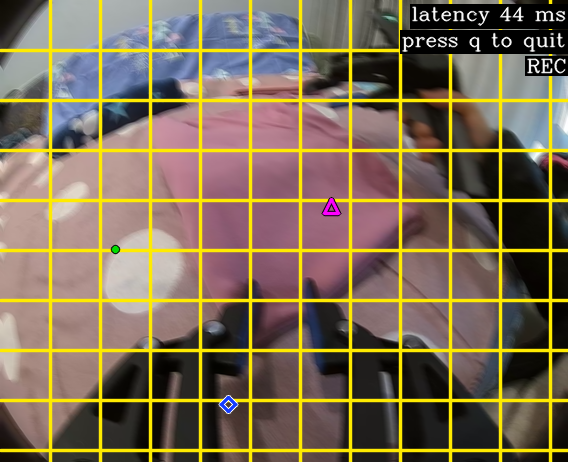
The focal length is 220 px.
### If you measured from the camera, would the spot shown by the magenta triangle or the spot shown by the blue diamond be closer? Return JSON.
{"answer": "spot shown by the blue diamond"}

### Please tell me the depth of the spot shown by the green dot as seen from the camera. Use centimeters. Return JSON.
{"answer_cm": 13.7}

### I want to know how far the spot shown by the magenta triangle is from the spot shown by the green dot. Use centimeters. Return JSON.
{"answer_cm": 17.8}

